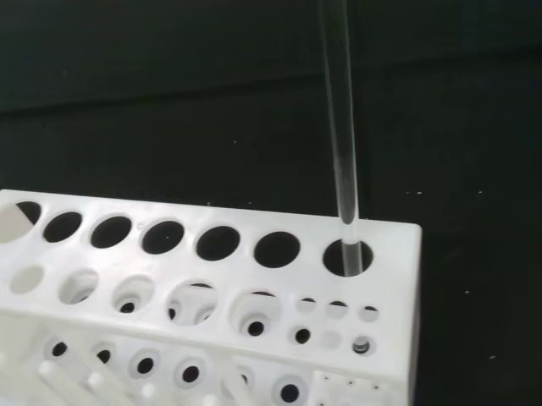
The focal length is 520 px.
depth to pixel (428, 59): 44.5 cm
depth to pixel (75, 306): 22.7 cm
depth to pixel (362, 87): 43.6 cm
depth to pixel (453, 357): 27.2 cm
